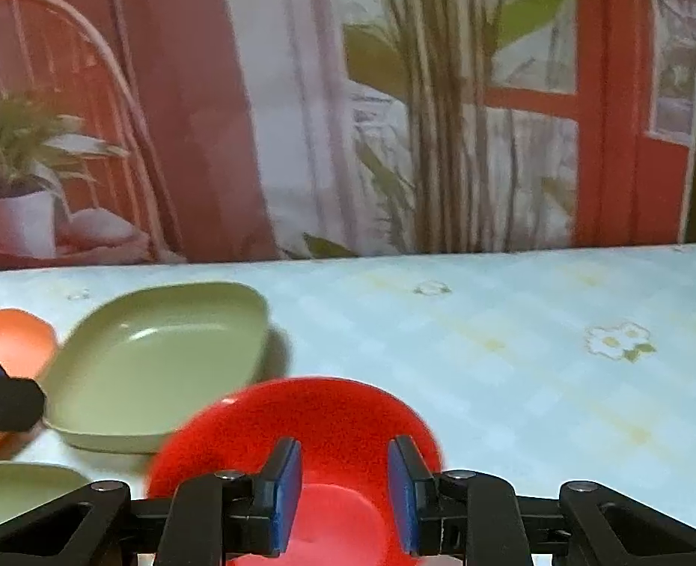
Would you say the spot at 605,32 sits under 60 cm away from the camera? Reply YES or NO. YES.
Distance from the spot at 605,32 to the spot at 661,314? Best guess: 22.1 cm.
Do you think the spot at 667,385 or the spot at 679,85 is closer to the camera? The spot at 667,385 sits closer.
